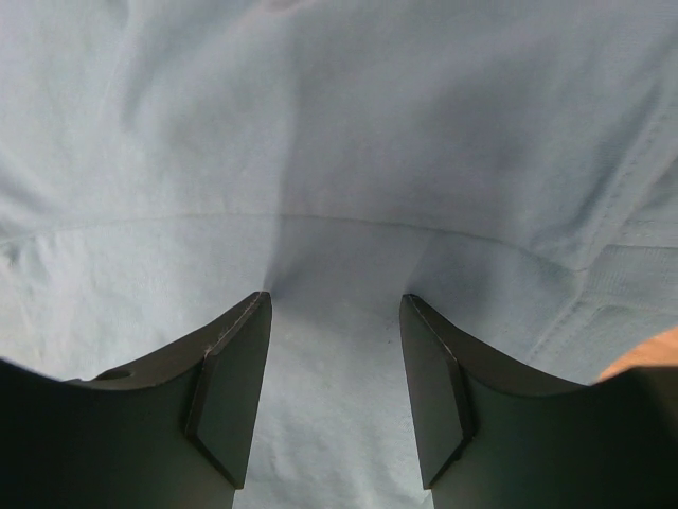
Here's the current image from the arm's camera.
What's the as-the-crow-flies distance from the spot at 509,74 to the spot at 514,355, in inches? 3.7
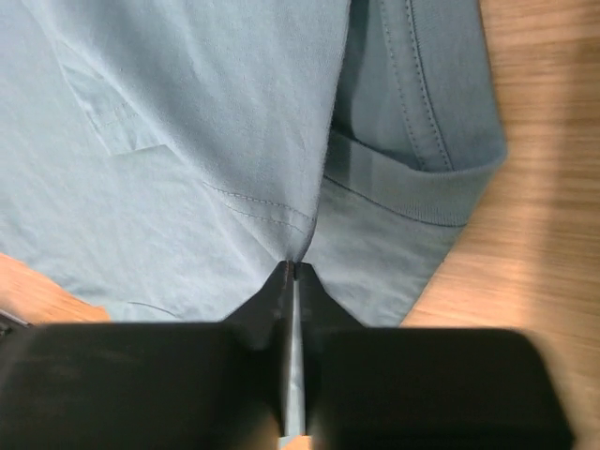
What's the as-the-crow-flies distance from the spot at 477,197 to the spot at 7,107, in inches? 12.8
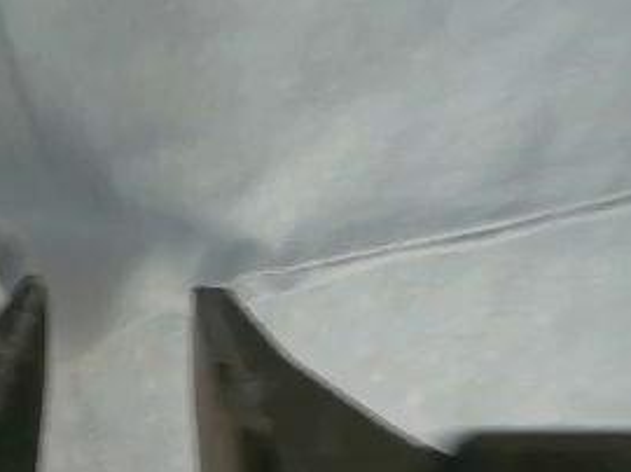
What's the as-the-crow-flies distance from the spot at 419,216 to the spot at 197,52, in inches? 2.3
